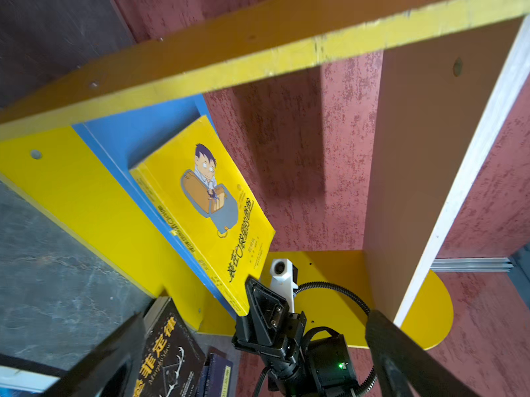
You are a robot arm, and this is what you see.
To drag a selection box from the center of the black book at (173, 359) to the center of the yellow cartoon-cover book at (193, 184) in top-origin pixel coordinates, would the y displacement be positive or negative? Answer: negative
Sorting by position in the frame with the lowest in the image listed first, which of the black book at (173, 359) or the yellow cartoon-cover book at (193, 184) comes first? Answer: the black book
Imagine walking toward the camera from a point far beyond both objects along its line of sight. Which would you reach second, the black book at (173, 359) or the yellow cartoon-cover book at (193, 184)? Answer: the yellow cartoon-cover book
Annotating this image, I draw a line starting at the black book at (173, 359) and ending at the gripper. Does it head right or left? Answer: right
